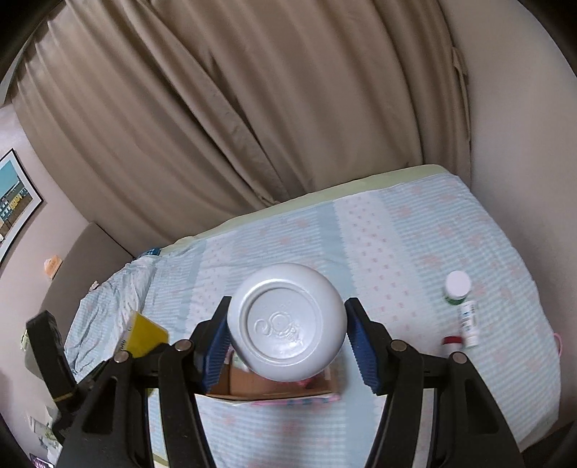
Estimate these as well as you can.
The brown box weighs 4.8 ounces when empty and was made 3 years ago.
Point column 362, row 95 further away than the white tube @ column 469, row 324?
Yes.

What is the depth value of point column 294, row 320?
9.6 centimetres.

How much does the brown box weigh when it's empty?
4.8 ounces

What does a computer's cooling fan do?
It moves air through the computer to keep its parts from overheating.

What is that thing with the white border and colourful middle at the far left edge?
It looks like a framed picture.

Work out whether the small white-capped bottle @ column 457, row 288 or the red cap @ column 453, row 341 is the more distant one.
The small white-capped bottle.

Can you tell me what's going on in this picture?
A black gripper is over a pale blue patterned cloth, with a round white object in front of it, a brown box behind that, and a few small bottles off to the right.

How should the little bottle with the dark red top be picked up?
Grip it gently around its sides and keep it upright so it doesn't tip or leak.

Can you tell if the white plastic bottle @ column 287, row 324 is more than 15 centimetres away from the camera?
No.

